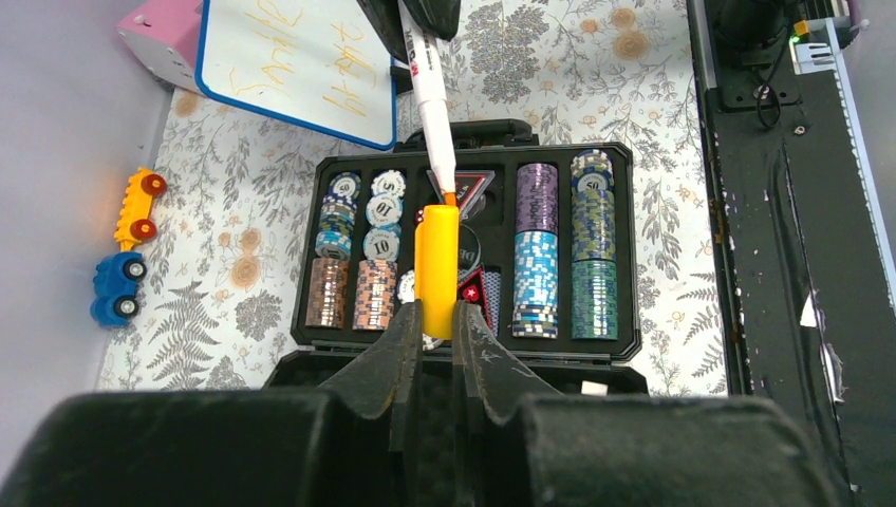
Before I do anything, I need to know how wide the yellow cap at column 436, row 232 is. Use cm. Digits only.
1.3

Identify whichever of the whiteboard at column 294, row 60 and the marker at column 421, row 44 lies farther from the camera.
whiteboard

What's the distance from my viewpoint to the yellow cap at column 436, row 232? Use cm. Digits only.
14.0

How long is the yellow cap at column 436, row 232? Use cm. Digits only.
4.1

